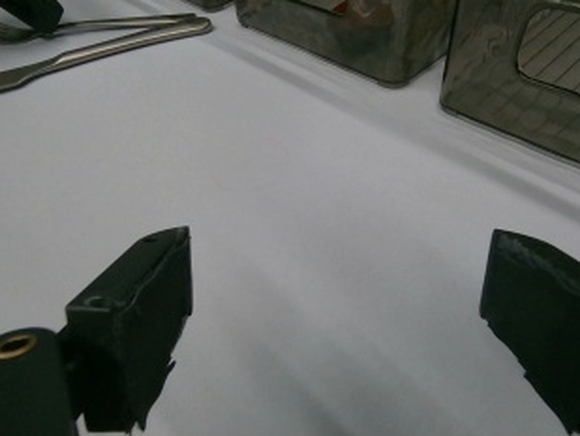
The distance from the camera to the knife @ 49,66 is 278 millimetres.
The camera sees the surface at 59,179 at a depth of 208 millimetres.
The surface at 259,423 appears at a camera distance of 123 millimetres.
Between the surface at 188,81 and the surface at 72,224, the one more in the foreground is the surface at 72,224.
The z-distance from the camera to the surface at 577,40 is 159 millimetres.
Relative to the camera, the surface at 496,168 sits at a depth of 180 millimetres.
